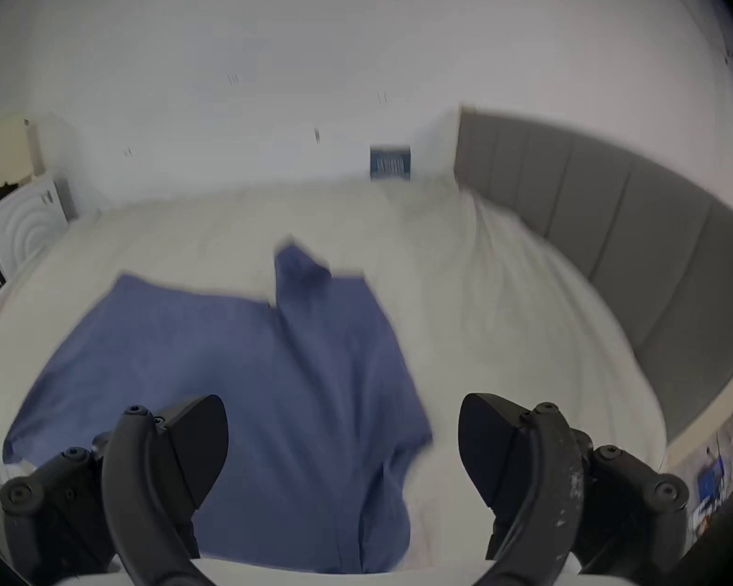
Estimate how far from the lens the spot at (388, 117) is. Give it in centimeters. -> Roughly 92.9 cm
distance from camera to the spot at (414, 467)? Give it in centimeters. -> Roughly 23.8 cm
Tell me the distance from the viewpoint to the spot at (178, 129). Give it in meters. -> Roughly 0.811 m
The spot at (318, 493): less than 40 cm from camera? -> Yes
